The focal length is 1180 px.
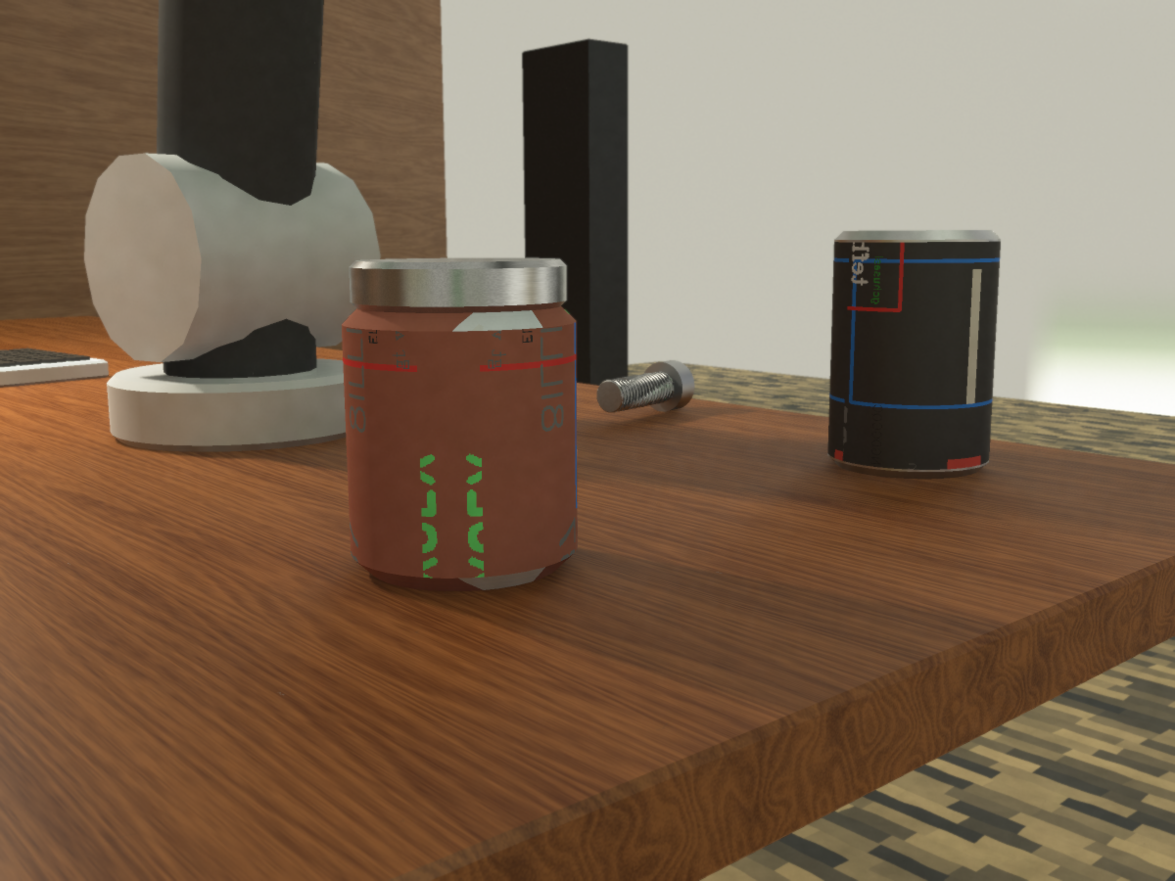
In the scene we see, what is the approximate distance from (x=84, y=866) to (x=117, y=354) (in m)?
0.988

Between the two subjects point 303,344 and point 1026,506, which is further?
point 303,344

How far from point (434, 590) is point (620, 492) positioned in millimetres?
154

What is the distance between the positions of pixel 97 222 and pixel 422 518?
37.4 centimetres

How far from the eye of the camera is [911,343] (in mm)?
518

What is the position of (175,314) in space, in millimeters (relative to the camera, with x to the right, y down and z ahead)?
(-208, -64, 599)

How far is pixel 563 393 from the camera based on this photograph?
37.1cm

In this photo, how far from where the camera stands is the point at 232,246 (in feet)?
1.949

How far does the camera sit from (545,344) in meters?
0.361

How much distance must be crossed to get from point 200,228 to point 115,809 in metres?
0.406

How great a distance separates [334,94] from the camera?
464.7 cm

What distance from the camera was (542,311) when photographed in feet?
1.199

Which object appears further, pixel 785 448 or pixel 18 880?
pixel 785 448

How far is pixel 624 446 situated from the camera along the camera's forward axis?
616 millimetres

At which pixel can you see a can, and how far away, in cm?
[913,351], 51.9 cm

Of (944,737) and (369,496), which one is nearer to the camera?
(944,737)

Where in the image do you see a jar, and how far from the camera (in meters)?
(460,421), 0.352 meters

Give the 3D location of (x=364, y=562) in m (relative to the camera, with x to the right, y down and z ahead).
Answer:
(-0.070, 0.039, 0.374)

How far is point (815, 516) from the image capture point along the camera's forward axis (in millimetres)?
462
